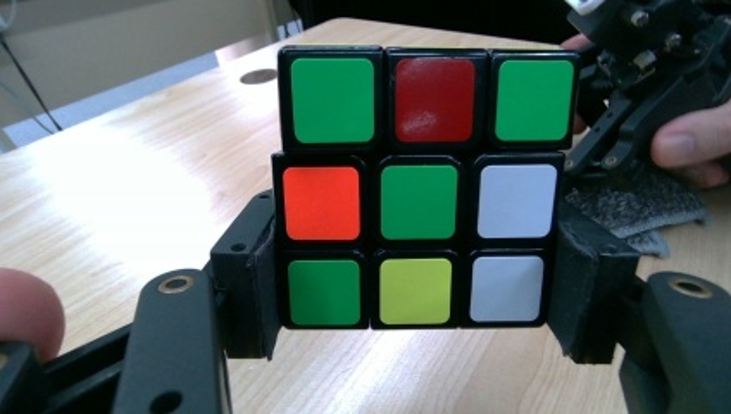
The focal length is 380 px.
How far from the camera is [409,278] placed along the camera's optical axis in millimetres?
85

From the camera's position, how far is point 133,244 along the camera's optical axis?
25.0 cm

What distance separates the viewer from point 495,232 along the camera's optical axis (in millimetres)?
82

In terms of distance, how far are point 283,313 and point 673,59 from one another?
22.1 cm

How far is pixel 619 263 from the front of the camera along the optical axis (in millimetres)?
71

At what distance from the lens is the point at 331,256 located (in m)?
0.09

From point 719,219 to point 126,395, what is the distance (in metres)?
0.30

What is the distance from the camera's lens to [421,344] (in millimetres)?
180

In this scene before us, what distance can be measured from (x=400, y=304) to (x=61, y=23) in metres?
1.60

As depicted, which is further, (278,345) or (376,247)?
(278,345)

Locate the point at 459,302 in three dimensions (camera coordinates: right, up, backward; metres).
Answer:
(0.022, -0.022, -0.087)

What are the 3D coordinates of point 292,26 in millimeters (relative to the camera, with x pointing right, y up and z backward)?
(-366, 903, -1867)

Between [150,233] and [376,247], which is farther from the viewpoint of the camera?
[150,233]

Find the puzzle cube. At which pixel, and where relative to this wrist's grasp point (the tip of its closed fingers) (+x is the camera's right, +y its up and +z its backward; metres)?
[419,185], offset (0.002, 0.012, 0.033)

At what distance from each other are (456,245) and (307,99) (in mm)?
45

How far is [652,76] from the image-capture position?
0.621ft

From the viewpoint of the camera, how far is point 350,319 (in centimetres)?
8.8

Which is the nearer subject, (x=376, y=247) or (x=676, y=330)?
(x=676, y=330)
